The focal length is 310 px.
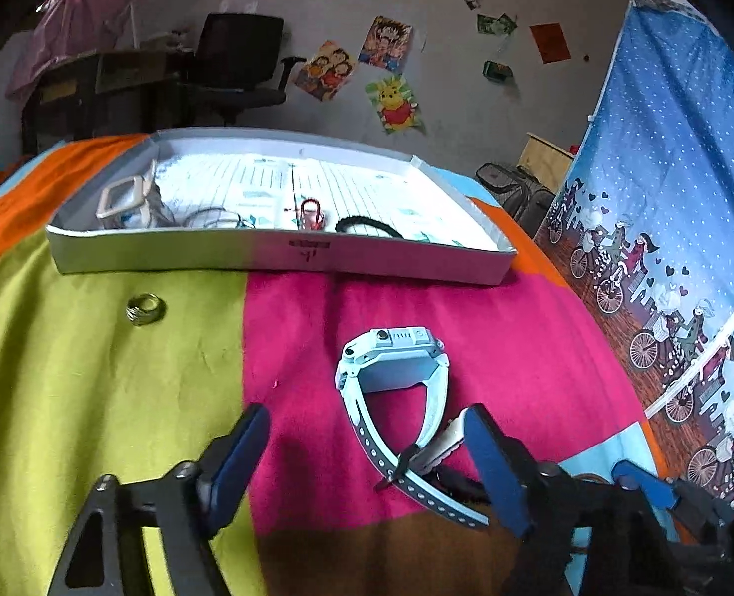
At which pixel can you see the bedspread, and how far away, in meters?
(496, 329), 0.218 meters

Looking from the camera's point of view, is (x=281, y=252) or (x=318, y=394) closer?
(x=318, y=394)

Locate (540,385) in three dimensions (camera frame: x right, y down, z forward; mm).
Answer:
(125, 61, 189)

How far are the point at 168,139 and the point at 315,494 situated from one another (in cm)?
40.5

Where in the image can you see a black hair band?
(369,227)

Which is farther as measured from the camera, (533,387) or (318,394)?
(533,387)

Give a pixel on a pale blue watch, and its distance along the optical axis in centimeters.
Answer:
[392, 364], 14.4 centimeters

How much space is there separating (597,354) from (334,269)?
27.0 cm

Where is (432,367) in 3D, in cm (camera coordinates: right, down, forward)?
(3.4, 3.6, 15.3)

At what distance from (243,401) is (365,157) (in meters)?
0.354

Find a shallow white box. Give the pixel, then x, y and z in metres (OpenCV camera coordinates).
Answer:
(282, 259), at (-0.050, -0.023, 0.177)

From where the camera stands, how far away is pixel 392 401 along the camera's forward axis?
154 mm

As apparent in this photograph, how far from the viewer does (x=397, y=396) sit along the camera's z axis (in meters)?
0.156

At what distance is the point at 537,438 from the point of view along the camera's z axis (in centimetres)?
15.7

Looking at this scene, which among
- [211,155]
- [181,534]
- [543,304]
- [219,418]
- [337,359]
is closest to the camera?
[181,534]

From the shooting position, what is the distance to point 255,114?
5.290ft

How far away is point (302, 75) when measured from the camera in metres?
1.508

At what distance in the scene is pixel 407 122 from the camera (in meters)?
1.818

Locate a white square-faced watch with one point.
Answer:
(122, 202)

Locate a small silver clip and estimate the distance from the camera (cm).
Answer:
[447, 439], 14.1 cm

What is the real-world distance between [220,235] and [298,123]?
1.943 meters

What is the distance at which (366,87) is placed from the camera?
162.3cm

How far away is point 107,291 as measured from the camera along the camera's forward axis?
0.441 ft
